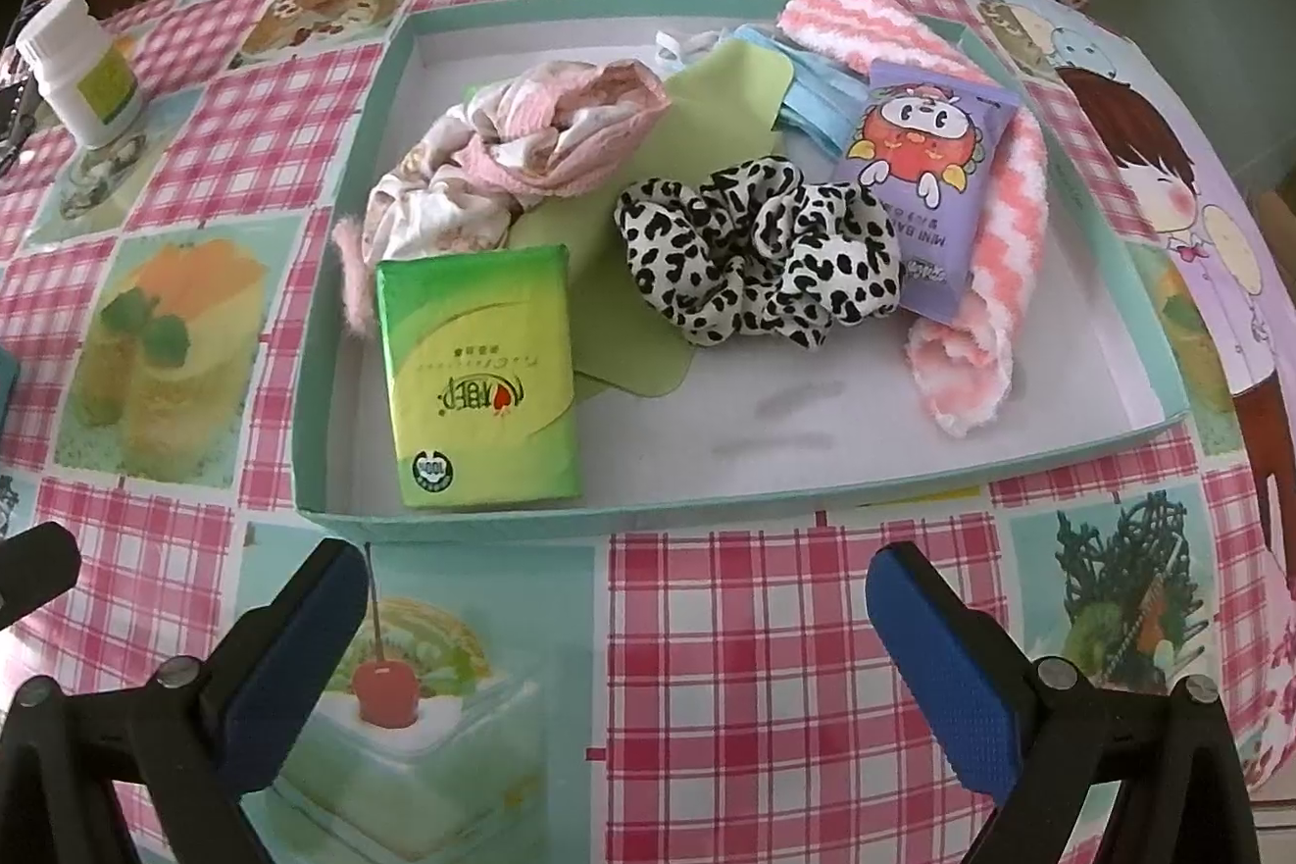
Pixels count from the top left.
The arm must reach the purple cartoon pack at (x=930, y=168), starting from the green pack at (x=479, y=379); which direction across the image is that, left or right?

Right.

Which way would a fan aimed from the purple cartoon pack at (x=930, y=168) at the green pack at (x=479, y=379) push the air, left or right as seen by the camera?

Left.

